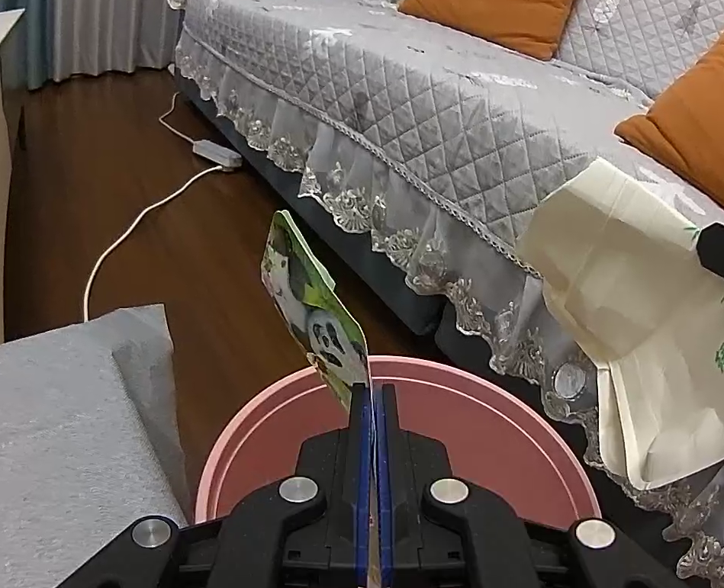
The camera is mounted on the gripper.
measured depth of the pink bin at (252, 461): 11 in
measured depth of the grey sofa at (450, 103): 20 in
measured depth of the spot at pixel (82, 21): 57 in
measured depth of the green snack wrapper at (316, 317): 5 in
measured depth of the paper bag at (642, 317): 7 in
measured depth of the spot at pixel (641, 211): 7 in
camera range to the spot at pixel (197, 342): 27 in
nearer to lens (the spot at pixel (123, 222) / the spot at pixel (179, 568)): the spot at pixel (179, 568)
